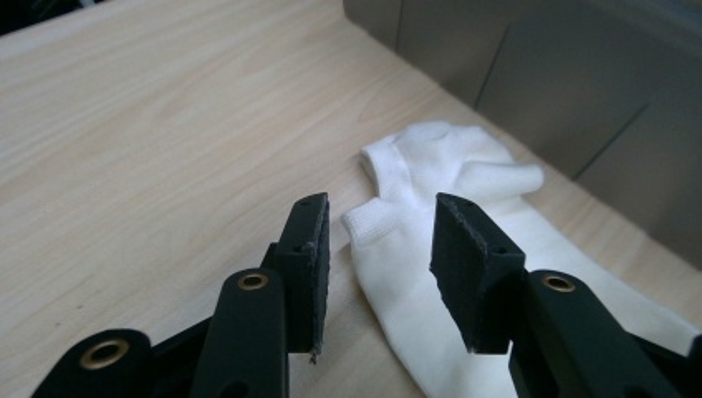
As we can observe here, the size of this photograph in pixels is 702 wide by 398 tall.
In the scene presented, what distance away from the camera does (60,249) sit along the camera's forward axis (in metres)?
0.14

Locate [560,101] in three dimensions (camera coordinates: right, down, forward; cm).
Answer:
(8.7, -4.0, 14.8)

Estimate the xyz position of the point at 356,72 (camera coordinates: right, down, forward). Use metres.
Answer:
(0.003, -0.071, 0.200)

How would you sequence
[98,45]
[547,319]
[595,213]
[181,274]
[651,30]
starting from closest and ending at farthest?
[547,319]
[651,30]
[181,274]
[595,213]
[98,45]

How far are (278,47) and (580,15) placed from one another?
150 millimetres

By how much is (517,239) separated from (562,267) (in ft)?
0.07

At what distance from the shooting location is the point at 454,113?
0.19 metres

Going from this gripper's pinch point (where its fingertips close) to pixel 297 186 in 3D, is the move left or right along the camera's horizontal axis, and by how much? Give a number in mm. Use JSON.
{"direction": "left", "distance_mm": 33}

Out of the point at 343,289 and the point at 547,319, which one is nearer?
the point at 547,319

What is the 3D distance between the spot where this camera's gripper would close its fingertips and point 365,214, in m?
0.01

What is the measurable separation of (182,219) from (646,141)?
7.10 inches

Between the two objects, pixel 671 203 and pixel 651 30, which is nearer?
pixel 651 30

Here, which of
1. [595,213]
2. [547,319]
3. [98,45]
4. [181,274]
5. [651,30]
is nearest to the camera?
[547,319]

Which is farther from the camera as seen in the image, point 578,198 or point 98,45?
point 98,45

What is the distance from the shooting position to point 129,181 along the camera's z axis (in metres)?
0.15

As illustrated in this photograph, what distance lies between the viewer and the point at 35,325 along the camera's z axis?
12.2 cm

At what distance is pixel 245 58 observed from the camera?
0.20 meters

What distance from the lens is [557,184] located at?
0.543 feet

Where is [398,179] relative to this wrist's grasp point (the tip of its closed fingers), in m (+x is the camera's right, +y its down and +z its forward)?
(0.009, -0.015, 0.030)

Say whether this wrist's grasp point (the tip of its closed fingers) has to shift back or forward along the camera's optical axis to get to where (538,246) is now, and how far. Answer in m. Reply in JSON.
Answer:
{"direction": "forward", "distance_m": 0.031}

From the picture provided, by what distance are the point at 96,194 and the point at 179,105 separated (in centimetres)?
5.8

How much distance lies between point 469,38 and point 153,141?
15.4 centimetres

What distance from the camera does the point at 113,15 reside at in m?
0.22

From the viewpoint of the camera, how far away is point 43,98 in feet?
0.59

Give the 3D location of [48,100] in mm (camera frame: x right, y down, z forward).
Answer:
(-151, -49, 178)

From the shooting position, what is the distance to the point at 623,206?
0.15 metres

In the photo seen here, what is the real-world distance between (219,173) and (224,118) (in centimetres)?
3.4
